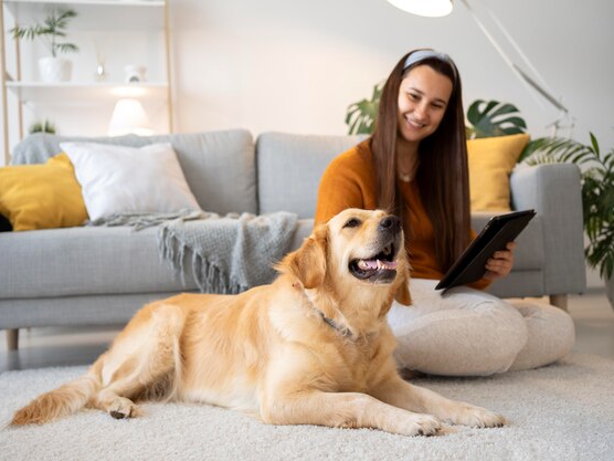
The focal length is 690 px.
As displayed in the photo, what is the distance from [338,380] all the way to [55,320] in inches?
57.0

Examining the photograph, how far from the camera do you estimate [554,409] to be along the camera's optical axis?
1659 mm

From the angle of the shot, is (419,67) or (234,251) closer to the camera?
(419,67)

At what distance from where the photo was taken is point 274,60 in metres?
5.00

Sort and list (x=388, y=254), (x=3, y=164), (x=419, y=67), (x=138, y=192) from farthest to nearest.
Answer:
(x=3, y=164), (x=138, y=192), (x=419, y=67), (x=388, y=254)

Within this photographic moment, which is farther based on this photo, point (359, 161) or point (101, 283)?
point (101, 283)

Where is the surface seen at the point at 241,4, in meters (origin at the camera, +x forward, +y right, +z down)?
(4.96, -0.47, -1.61)

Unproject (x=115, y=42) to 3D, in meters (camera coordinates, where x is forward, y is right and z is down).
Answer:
(4.84, -1.33, -1.30)

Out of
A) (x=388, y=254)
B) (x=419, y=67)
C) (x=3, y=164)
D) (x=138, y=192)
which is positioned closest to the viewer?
(x=388, y=254)

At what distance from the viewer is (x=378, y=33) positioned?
5055mm

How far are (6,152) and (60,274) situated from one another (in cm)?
221

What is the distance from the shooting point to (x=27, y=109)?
4805 mm

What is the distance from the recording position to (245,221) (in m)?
2.84

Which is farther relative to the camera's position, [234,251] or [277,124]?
[277,124]

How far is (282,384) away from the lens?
158 cm

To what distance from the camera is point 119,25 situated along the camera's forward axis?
4791 millimetres

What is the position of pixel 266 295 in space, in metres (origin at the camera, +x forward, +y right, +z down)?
(1.79, -0.10, 0.17)

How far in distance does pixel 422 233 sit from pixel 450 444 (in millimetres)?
1031

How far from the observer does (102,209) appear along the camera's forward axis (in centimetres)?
308

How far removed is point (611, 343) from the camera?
282 centimetres

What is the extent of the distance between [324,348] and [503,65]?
4113mm

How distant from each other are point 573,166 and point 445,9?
97 cm

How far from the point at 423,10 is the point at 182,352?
7.14 feet
